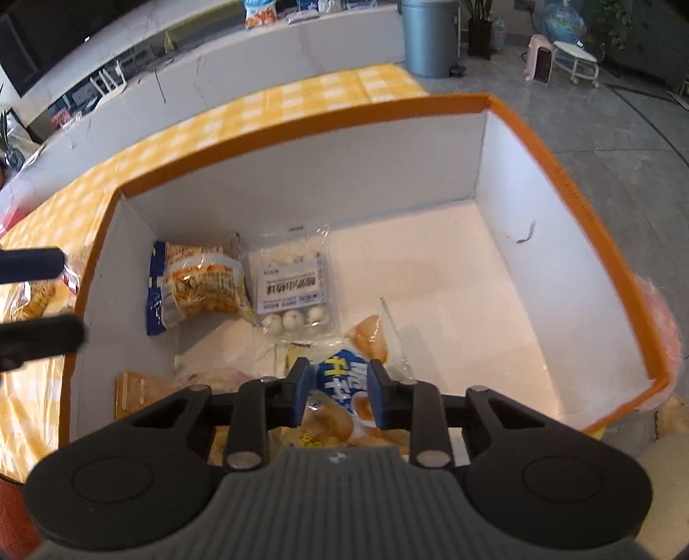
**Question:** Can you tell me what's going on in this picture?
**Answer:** A black gripper is held over an open white box with an orange rim, which has several packaged snacks inside and sits on a yellow checked tablecloth.

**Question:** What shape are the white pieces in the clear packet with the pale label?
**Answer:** Round, like little balls

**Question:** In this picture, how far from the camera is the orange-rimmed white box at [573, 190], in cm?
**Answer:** around 13.5 cm

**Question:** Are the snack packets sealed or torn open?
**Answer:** They look sealed

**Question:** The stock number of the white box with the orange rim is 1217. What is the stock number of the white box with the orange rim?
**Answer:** 1217

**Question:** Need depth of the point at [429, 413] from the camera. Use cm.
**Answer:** around 7.7 cm

